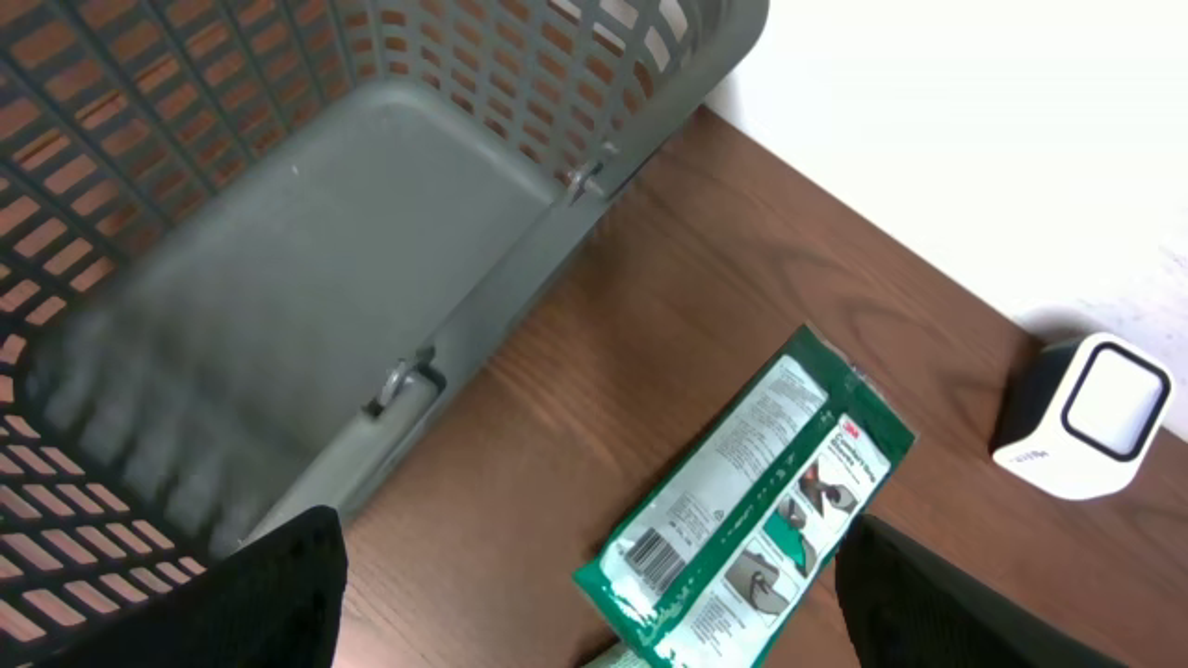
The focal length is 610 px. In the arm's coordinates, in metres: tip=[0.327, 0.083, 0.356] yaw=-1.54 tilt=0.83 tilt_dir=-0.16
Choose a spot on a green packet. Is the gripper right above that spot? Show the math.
Green packet: at (698, 576)
Going straight down, the gripper lands at: (487, 555)
Offset right in the image ≈ 0.146 m
Offset up in the image ≈ -0.011 m
Image right, in the arm's axes = (cos(yaw), sin(yaw)) = (cos(-1.54), sin(-1.54)) = (0.031, -1.000)
Image up, in the arm's axes = (-sin(yaw), cos(yaw)) = (1.000, 0.031)
Move = offset right × image right + offset up × image up = 0.146 × (0.031, -1.000) + (-0.011) × (1.000, 0.031) = (-0.006, -0.146) m
New position = tip + move = (0.327, 0.083) + (-0.006, -0.146) = (0.321, -0.063) m
Distance to move = √((-0.006)² + (-0.146)²) = 0.146 m
Lined up (within 0.02 m)? 0.146 ≥ 0.02, so no
